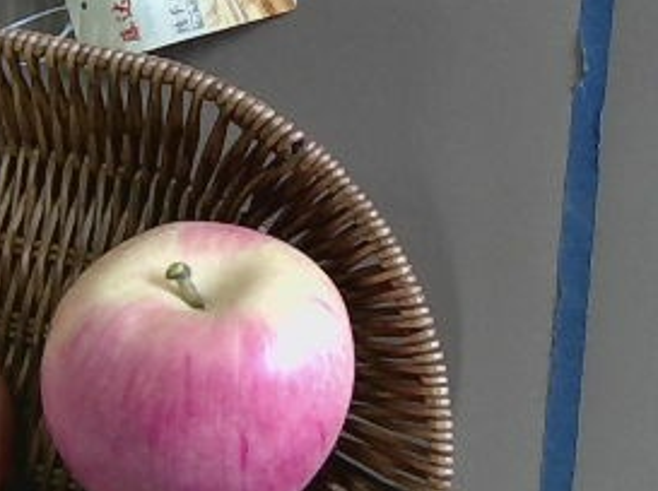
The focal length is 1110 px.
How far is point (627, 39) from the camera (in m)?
0.35
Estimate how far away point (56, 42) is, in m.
0.32
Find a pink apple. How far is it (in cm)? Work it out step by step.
Position in the image: (201, 342)
Endpoints: (42, 380), (353, 380)
Apparent size = 353 − 42 = 311 px
Actual size ≈ 8.0 cm
Distance from the camera = focal length × actual size ÷ apparent size = 1110 × 8.0 ÷ 311 = 28.6 cm
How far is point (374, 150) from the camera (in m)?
0.36
